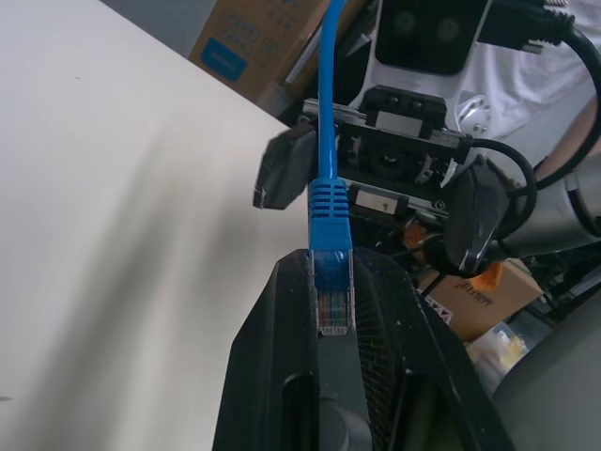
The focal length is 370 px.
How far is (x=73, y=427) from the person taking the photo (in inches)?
6.59

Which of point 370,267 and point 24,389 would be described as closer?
point 370,267

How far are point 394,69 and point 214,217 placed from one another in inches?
8.50

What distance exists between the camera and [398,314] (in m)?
0.067

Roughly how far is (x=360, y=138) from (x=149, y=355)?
16.6 cm

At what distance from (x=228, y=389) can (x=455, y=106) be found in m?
0.159

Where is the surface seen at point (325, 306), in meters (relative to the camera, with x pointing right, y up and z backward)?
(0.007, -0.021, -0.098)

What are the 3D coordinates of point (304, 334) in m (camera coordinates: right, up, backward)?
(0.001, -0.019, -0.065)

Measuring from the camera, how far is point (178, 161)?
0.359 metres

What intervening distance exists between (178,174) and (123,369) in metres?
0.196

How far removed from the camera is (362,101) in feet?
0.560

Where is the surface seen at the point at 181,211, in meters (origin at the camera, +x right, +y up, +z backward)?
(-0.100, 0.013, -0.311)

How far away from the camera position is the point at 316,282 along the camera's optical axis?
97 millimetres

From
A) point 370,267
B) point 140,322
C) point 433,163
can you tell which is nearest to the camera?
point 370,267

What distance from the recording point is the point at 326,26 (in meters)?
0.138

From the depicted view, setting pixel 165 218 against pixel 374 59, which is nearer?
pixel 374 59

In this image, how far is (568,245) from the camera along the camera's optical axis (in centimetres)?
28.1

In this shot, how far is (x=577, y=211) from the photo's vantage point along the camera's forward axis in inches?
10.22

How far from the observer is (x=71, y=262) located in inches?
8.66

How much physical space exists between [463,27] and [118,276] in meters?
0.229

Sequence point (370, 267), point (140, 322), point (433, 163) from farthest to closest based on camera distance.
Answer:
point (140, 322)
point (433, 163)
point (370, 267)

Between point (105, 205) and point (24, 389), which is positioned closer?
point (24, 389)

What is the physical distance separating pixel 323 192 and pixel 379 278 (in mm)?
41
